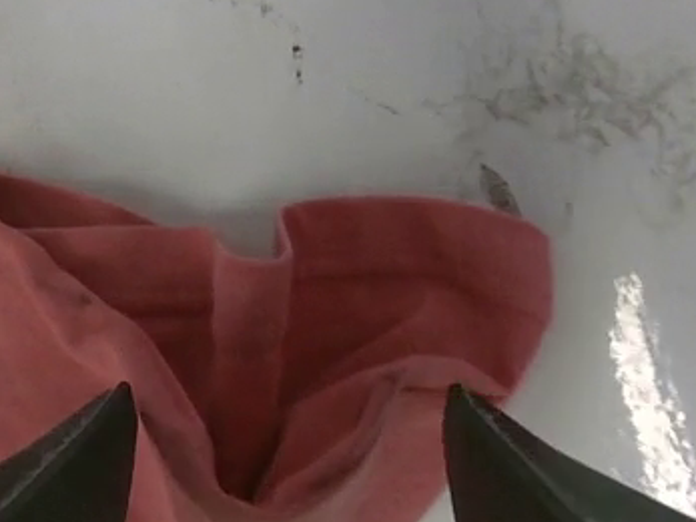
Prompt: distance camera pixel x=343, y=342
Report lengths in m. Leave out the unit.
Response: 0.175

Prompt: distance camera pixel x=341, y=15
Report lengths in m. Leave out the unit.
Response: 0.182

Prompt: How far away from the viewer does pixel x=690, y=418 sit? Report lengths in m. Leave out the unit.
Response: 0.175

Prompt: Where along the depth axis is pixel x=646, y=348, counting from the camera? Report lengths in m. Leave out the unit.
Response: 0.175

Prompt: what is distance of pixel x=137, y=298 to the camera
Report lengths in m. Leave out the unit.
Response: 0.176

